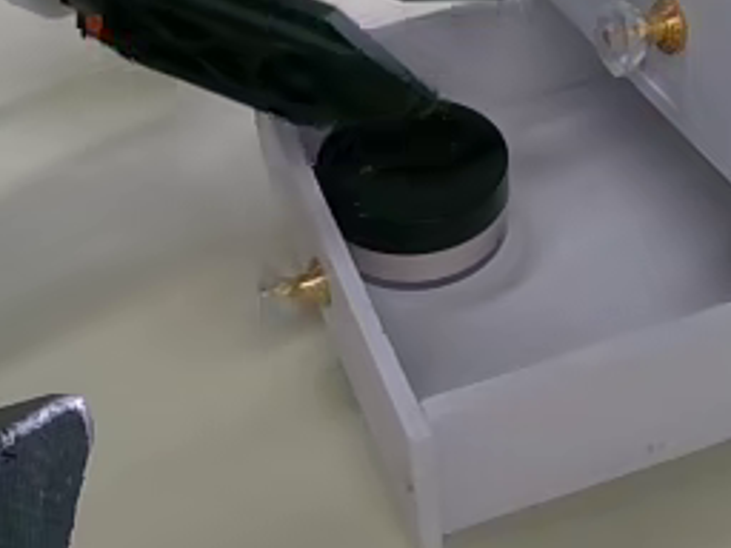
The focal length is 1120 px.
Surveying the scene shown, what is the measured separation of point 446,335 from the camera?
1.023 feet

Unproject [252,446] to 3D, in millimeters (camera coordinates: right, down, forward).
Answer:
(-30, 46, 294)

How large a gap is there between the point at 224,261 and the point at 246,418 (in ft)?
0.209

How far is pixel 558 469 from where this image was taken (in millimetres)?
261

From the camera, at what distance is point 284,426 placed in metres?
0.298

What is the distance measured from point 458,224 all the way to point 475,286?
0.086ft

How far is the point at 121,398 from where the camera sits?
0.307 m

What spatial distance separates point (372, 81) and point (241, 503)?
109mm

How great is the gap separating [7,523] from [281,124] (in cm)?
22.6

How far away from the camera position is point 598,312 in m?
0.306

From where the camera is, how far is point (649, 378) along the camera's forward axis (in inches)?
9.88

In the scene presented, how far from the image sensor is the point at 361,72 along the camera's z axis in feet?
0.849

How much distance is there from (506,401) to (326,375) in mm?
83

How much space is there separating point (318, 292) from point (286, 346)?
35mm

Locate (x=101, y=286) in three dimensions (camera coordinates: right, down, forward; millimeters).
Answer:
(-80, 4, 341)

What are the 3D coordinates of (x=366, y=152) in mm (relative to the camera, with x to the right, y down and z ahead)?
(0, -33, 309)

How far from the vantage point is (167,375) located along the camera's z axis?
0.313 metres

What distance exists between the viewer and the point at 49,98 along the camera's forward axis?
41.3 centimetres
